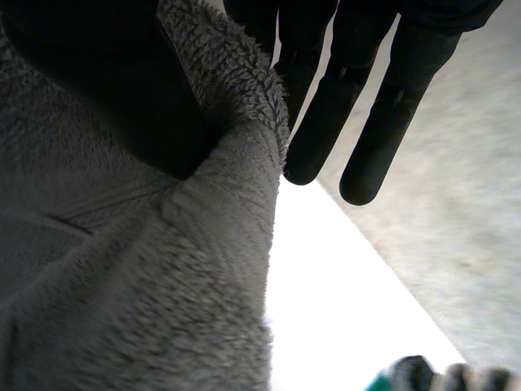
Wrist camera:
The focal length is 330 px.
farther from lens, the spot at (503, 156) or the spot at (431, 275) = spot at (431, 275)
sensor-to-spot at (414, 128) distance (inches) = 21.6
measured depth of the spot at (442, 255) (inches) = 21.6
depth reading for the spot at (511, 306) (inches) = 19.6
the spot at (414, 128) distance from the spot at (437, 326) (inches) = 13.7
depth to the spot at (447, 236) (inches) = 21.3
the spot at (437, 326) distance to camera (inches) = 22.4
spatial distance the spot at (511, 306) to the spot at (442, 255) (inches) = 4.5
